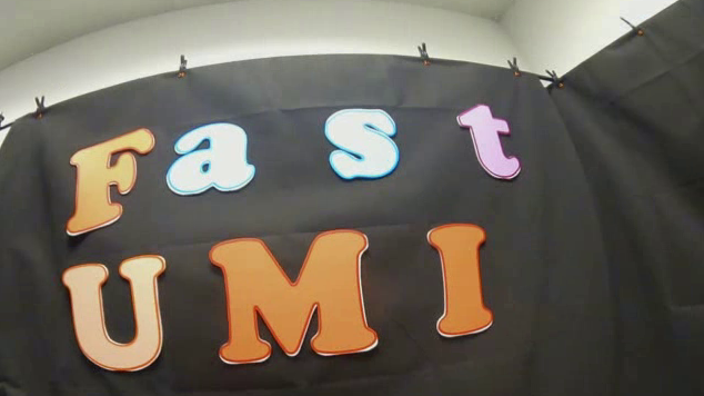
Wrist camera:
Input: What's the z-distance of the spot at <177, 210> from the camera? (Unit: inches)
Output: 36.1in
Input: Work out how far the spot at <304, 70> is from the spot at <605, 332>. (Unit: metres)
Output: 1.482m
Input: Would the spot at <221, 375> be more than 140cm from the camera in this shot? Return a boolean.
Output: false
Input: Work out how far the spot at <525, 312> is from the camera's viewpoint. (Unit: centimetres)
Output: 91.4cm
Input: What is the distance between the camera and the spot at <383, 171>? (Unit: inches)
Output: 42.0in
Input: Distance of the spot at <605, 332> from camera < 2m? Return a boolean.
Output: true
